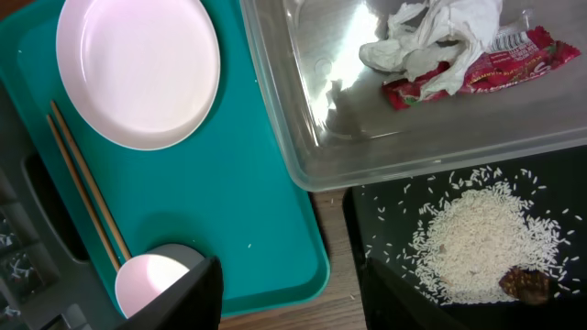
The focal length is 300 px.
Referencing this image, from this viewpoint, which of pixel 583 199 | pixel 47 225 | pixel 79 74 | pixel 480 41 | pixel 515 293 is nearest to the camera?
pixel 480 41

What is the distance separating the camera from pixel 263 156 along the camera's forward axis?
326 millimetres

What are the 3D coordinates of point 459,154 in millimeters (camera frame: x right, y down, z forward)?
(115, -6, 201)

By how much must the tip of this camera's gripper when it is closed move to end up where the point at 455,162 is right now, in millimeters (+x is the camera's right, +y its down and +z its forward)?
(110, -36, 103)

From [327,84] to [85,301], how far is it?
0.395 m

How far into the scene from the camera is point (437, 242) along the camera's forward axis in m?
0.311

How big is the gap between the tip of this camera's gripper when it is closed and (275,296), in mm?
299

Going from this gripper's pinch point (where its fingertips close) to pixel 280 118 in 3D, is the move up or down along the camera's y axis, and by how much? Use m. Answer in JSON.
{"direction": "up", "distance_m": 0.067}

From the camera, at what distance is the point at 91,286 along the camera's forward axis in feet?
1.250

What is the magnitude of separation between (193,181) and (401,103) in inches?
9.52

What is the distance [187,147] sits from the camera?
33.9 cm

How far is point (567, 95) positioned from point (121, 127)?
441 mm

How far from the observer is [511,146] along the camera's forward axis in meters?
0.196

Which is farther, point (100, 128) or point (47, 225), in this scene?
point (47, 225)

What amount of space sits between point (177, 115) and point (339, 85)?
0.178 m

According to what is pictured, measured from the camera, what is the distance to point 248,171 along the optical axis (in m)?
0.334

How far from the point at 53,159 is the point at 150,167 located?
129mm

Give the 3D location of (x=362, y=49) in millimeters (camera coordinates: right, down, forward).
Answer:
(65, -104, 270)

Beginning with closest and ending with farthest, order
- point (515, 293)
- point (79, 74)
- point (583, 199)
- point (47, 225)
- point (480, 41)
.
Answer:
point (480, 41) → point (583, 199) → point (515, 293) → point (79, 74) → point (47, 225)

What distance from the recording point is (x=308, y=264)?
1.145 ft

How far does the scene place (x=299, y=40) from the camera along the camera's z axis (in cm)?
28.7

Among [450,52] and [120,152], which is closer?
[450,52]

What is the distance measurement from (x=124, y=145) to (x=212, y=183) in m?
0.105

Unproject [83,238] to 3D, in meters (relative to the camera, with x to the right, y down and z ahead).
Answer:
(-0.270, 0.098, 0.383)

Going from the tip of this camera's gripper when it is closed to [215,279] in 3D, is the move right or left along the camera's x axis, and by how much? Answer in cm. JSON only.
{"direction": "left", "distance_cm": 2.2}

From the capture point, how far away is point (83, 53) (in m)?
0.322

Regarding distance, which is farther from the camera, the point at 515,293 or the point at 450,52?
the point at 515,293
